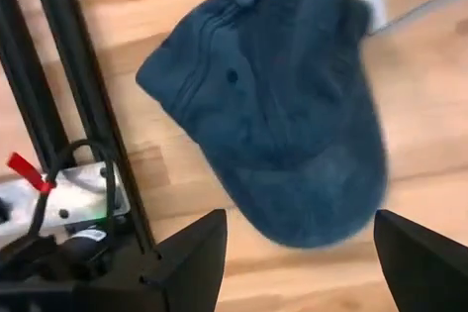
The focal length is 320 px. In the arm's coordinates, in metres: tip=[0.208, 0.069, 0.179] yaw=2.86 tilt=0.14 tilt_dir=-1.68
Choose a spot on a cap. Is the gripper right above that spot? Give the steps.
Cap: at (280, 134)
Where the gripper would land: (292, 157)
Error right in the image ≈ -0.009 m
Error up in the image ≈ 0.017 m
Image right, in the arm's axes = (cos(yaw), sin(yaw)) = (cos(2.86), sin(2.86)) = (-0.961, 0.278)
Image up, in the arm's axes = (-sin(yaw), cos(yaw)) = (-0.278, -0.961)
Move = error right × image right + error up × image up = -0.009 × (-0.961, 0.278) + 0.017 × (-0.278, -0.961) = (0.004, -0.019) m
Target = tip + move = (0.208, 0.069) + (0.004, -0.019) = (0.212, 0.050) m
Distance to move = √(0.004² + (-0.019)²) = 0.019 m
Lined up (within 0.02 m)? 0.019 < 0.02, so yes
